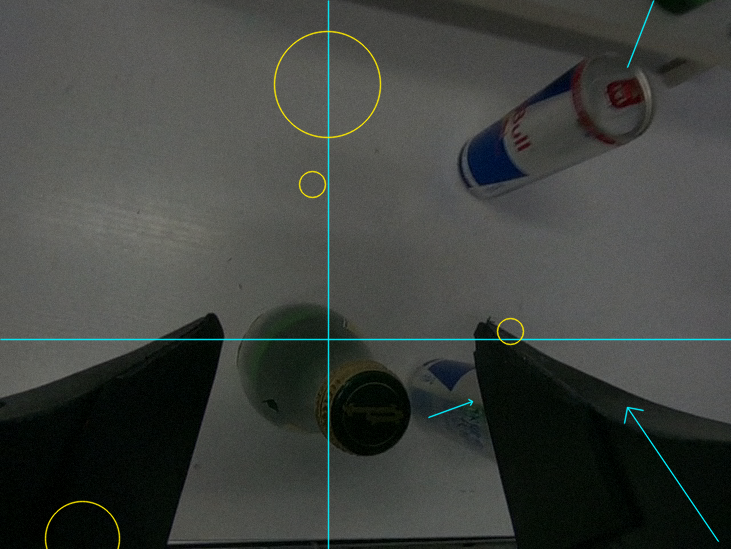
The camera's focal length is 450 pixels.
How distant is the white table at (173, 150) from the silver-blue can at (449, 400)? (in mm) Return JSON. {"result_mm": 240}
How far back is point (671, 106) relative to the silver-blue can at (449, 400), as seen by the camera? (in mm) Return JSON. {"result_mm": 162}
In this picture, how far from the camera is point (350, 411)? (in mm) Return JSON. {"result_mm": 128}
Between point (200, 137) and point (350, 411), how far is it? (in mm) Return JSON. {"result_mm": 242}
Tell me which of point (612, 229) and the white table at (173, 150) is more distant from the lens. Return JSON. {"result": "point (612, 229)"}
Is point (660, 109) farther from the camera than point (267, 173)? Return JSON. {"result": true}
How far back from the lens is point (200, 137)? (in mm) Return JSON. {"result_mm": 301}
